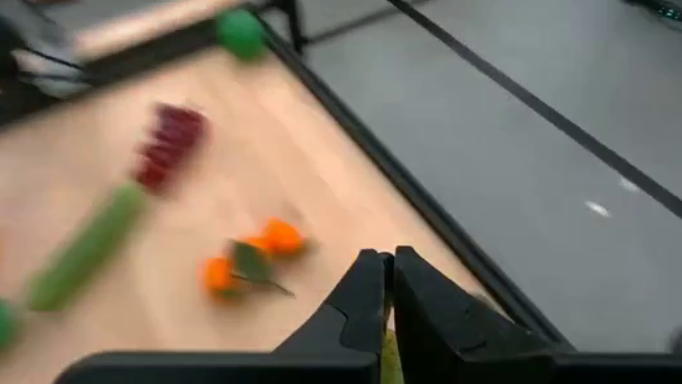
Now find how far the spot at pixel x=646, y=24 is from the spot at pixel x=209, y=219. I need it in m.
About 2.45 meters.
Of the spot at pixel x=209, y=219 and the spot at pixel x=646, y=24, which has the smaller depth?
The spot at pixel x=209, y=219.
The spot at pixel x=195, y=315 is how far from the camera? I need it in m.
About 0.42 meters.
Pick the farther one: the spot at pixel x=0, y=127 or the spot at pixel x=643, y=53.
The spot at pixel x=643, y=53.
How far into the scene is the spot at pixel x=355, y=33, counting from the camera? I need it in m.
About 2.14 meters.
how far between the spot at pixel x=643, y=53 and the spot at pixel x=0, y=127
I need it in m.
About 2.38 meters.
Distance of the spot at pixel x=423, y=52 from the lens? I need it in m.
About 2.02 meters.
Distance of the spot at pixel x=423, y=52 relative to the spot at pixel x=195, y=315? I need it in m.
About 1.86 meters.
